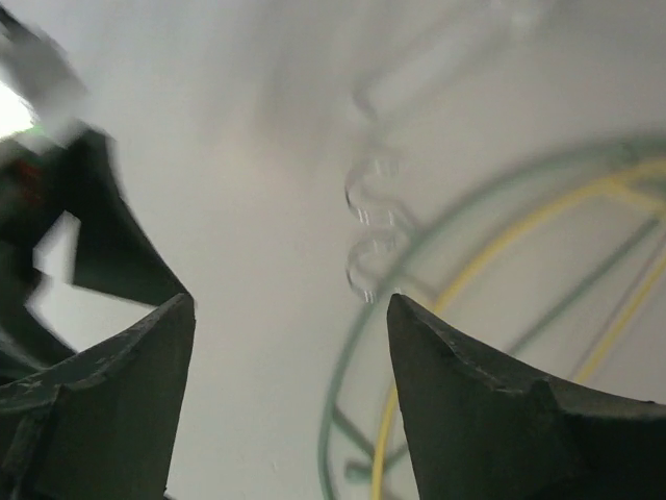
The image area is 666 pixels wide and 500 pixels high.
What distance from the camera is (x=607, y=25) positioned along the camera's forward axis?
0.40 meters

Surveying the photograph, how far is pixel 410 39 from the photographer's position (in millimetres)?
431

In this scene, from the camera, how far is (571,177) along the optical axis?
0.38 meters

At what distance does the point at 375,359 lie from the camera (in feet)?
1.27

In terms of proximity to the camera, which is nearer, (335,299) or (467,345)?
(467,345)

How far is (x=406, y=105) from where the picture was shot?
0.42 m

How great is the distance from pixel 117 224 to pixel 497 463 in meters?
0.24

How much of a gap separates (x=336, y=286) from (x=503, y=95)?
0.22 meters

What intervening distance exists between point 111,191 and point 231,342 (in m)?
0.21

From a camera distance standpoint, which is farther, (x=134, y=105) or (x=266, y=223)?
(x=134, y=105)

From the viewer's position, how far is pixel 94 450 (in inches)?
2.75

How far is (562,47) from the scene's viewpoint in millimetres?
405

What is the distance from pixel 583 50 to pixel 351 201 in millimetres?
236

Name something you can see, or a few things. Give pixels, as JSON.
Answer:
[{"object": "yellow hanger", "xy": [511, 234]}, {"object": "green hanger", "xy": [333, 397]}]

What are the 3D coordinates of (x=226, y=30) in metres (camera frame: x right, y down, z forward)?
(-0.114, -0.234, 0.469)

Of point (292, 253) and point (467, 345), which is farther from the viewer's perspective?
point (292, 253)

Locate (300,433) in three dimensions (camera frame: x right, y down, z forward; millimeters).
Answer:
(-29, 160, 388)

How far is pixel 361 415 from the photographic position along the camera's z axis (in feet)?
1.25
